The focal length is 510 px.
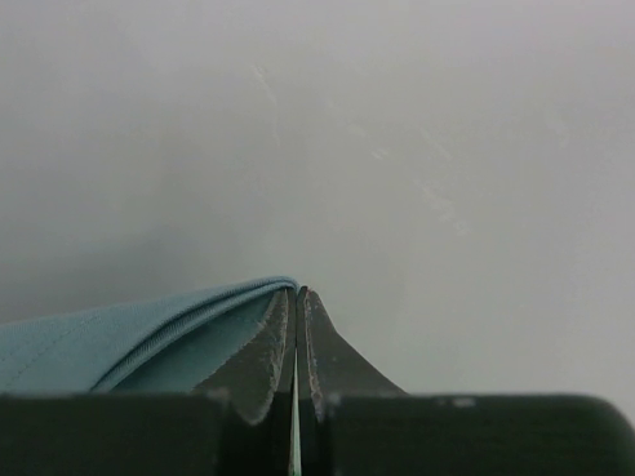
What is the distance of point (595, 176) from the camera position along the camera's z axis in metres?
0.182

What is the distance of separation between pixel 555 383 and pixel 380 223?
167mm

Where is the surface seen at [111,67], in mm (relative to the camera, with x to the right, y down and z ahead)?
(-65, -54, 156)

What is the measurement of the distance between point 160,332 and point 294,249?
79 mm

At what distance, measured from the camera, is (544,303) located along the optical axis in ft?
0.777

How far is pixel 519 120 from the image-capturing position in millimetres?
167

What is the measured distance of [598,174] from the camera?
7.16 inches

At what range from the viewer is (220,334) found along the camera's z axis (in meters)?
0.158

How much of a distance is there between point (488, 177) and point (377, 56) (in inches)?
2.50

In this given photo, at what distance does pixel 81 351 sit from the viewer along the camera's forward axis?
5.81 inches

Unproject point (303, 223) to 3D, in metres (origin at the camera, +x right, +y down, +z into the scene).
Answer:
(-0.006, -0.006, 0.204)

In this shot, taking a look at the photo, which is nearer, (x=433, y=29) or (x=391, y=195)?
(x=433, y=29)

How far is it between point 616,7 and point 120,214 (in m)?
0.183

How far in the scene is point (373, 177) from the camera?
18.6cm

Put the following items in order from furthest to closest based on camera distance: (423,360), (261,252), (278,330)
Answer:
(423,360) > (261,252) > (278,330)

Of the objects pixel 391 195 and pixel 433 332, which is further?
pixel 433 332

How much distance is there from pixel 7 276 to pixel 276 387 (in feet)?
0.692

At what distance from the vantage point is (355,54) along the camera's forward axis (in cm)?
15.2

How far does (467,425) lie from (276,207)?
6.63 inches

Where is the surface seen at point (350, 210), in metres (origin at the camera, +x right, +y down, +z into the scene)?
(0.013, -0.011, 0.198)

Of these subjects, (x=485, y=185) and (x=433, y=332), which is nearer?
(x=485, y=185)

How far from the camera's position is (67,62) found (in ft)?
0.509

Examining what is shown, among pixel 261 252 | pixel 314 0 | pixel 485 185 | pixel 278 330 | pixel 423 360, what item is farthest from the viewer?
pixel 423 360
